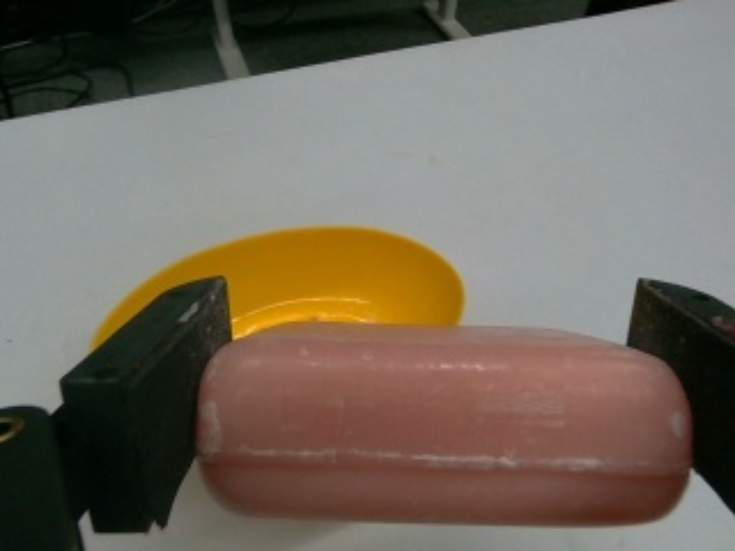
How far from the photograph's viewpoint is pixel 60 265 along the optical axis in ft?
0.820

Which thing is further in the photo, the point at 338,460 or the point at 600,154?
the point at 600,154

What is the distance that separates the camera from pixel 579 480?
6.8cm

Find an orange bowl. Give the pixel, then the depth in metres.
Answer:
(327,269), 0.203 metres

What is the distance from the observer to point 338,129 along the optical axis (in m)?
0.320

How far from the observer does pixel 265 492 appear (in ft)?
0.229

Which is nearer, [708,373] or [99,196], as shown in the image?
[708,373]

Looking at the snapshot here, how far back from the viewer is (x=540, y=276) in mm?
256

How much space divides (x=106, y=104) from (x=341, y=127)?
152 millimetres

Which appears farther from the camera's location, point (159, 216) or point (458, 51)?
point (458, 51)

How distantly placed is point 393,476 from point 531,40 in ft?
1.349

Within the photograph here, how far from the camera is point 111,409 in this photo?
0.062 metres

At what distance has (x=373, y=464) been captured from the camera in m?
0.068

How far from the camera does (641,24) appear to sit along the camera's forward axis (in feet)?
1.371

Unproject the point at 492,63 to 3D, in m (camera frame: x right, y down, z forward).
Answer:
(0.094, -0.160, 0.373)

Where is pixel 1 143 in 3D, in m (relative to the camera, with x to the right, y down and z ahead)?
(-0.218, -0.079, 0.300)

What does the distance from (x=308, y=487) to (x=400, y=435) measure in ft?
0.049

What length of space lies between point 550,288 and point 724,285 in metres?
0.097
